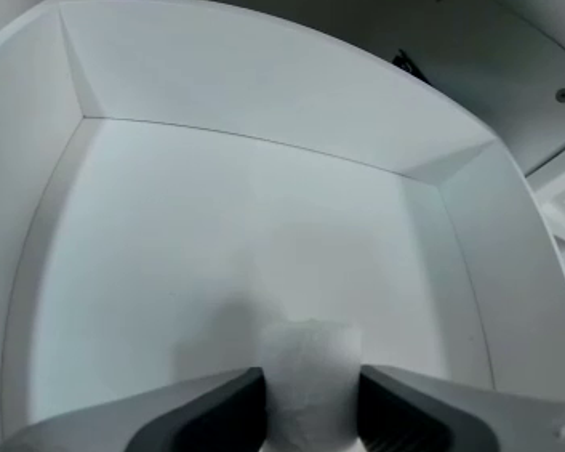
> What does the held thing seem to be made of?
It seems to be made of a soft material such as paper or fabric.
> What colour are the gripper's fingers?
The gripper's fingers are black.
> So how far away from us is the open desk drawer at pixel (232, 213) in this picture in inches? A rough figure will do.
around 5in
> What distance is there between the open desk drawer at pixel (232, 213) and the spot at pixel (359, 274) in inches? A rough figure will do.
around 3in
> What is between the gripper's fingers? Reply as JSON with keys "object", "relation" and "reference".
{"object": "white rounded item", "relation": "between", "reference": "gripper fingers"}
